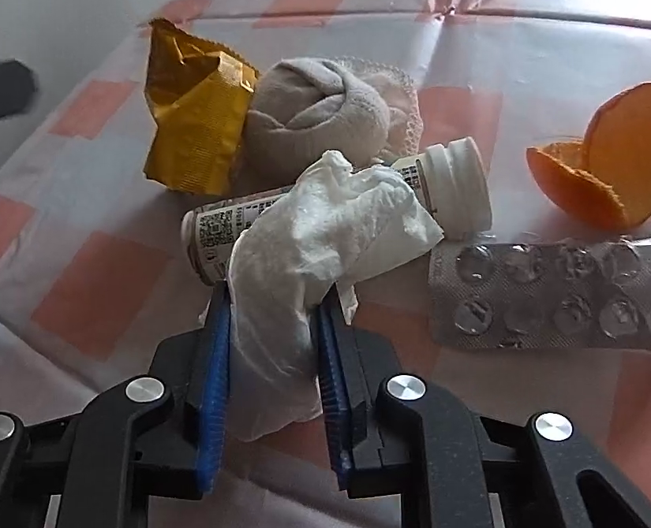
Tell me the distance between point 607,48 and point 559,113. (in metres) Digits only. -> 0.059
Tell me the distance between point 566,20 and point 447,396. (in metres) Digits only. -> 0.228
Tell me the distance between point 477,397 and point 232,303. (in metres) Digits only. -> 0.076
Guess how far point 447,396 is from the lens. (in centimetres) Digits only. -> 7.9
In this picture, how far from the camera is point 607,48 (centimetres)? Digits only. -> 19.3
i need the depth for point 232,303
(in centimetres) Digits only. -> 10.7
